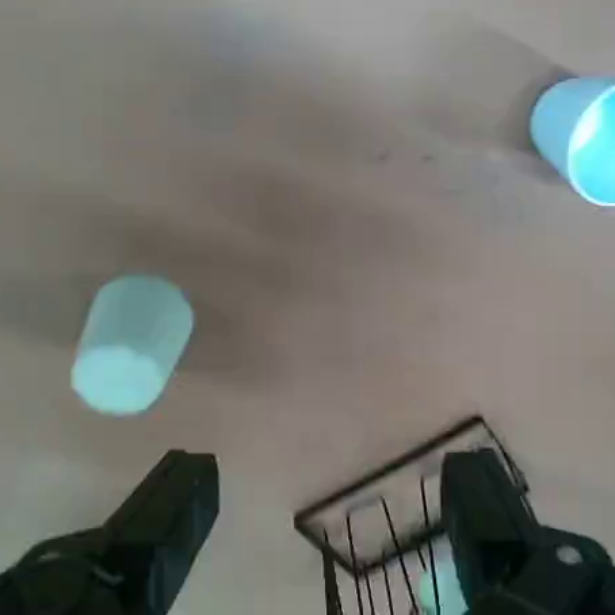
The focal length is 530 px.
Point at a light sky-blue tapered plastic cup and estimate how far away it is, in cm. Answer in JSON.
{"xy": [611, 133], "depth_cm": 36.8}
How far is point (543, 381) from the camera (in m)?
0.506
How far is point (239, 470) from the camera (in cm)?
50.5
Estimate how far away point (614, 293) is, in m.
0.467
